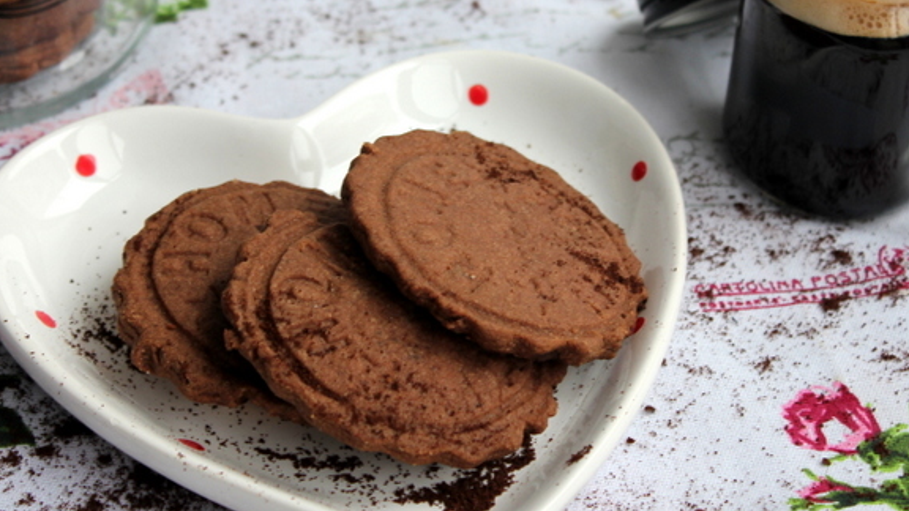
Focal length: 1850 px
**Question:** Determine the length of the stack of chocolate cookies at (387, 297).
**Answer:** about 11.3 centimetres

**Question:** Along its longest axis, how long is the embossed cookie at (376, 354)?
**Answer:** about 7.0 centimetres

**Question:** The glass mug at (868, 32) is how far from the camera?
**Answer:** about 42.6 centimetres

